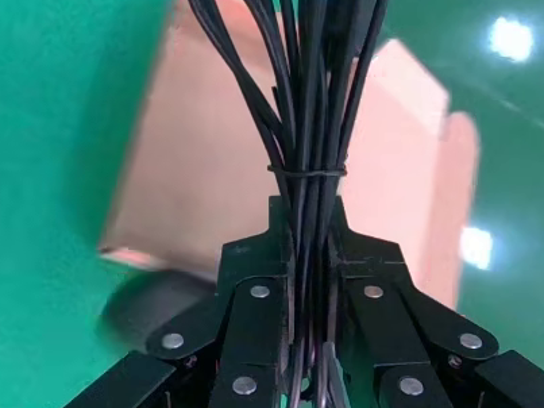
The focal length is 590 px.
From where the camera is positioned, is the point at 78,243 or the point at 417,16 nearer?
the point at 78,243

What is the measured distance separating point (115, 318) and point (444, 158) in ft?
1.21

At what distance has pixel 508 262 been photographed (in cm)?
67.1

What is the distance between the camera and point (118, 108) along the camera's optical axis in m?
0.47

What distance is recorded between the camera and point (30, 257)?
0.43 m

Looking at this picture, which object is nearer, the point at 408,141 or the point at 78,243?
the point at 78,243

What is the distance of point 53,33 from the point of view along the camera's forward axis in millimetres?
452

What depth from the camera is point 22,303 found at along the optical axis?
0.42m

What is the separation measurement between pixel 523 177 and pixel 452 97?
0.14m

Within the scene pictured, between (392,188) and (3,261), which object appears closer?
(3,261)

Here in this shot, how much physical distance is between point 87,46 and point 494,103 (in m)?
0.46

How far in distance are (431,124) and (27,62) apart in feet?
1.26

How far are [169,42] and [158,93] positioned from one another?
46 mm

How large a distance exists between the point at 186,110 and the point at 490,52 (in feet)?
1.28

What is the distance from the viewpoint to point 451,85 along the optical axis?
653mm

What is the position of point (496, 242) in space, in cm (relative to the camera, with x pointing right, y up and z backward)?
(25.3, -4.4, -66.4)

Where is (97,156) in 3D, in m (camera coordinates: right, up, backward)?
(-0.135, 0.037, -0.459)

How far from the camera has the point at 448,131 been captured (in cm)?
62.5

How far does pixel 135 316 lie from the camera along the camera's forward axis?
0.46 meters

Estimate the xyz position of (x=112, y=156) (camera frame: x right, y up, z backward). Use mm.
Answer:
(-125, 38, -464)

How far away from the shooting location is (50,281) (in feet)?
1.42
